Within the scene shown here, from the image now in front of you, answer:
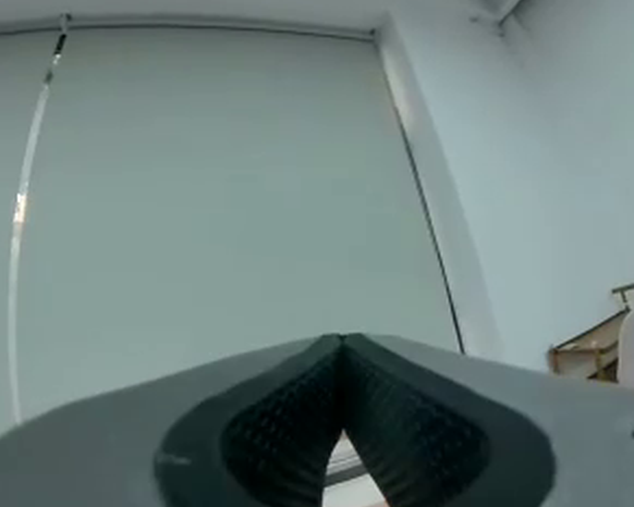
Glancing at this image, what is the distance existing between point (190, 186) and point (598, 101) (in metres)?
2.325

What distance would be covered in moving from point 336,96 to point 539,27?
1.664 metres

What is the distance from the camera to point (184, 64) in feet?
4.476

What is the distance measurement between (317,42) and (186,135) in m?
0.958

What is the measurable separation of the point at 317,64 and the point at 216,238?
3.579 feet

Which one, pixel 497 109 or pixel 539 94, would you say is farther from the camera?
pixel 539 94

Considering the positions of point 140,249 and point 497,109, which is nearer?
point 140,249

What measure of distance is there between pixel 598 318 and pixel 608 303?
168 millimetres

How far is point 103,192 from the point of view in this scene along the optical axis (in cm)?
116.5

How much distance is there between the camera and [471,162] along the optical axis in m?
1.434

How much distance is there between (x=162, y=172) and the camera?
124.7 centimetres

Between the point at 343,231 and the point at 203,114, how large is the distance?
819 mm

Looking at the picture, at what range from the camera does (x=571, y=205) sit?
63.30 inches

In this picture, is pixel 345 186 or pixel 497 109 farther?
pixel 497 109

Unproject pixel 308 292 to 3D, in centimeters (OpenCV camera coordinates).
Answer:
(-3.4, 15.6, 131.9)

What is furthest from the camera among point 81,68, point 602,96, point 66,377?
point 602,96

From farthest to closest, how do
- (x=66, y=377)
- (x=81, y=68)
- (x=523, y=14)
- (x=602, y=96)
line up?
(x=523, y=14), (x=602, y=96), (x=81, y=68), (x=66, y=377)

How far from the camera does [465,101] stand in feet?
5.041

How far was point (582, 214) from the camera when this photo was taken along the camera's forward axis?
162.2 centimetres

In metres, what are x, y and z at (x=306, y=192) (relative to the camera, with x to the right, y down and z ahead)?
(-0.048, -0.261, 1.403)

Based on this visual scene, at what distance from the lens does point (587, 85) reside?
1.499 meters

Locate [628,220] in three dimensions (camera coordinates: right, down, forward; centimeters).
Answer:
(179.3, -8.9, 146.2)

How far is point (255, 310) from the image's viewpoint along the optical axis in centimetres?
124.8
